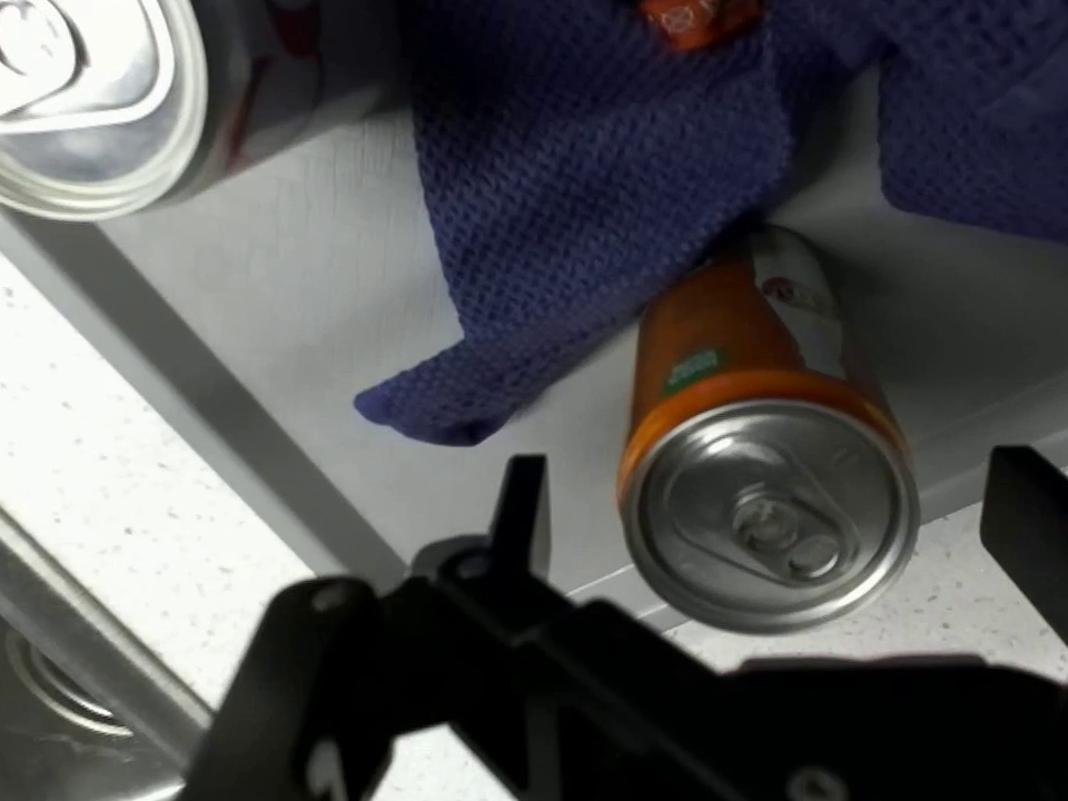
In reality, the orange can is 5.2cm wide.
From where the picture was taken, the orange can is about 14.5cm away.
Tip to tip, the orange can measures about 8.2cm.
